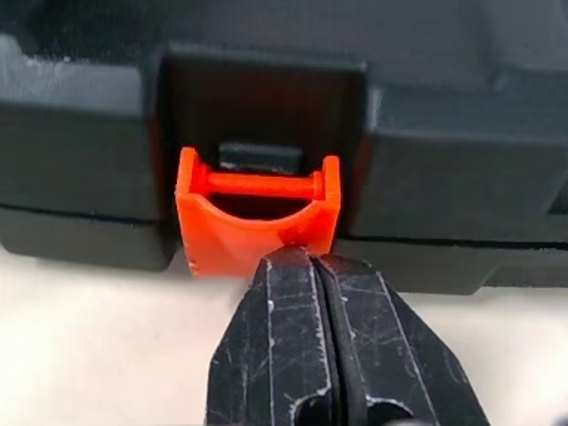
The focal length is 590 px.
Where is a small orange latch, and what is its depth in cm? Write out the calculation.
Position in the image: (223, 242)
Opposite edges: (177, 210), (336, 220)
Size in the image = √((336 - 177)² + (220 - 210)²) = 159 px
Actual size ≈ 2.7 cm
Depth = focal length × actual size / size in the image = 590 × 2.7 / 159 = 10.0 cm
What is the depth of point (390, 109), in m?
0.09
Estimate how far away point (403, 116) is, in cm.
9.1
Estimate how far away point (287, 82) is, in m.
0.10
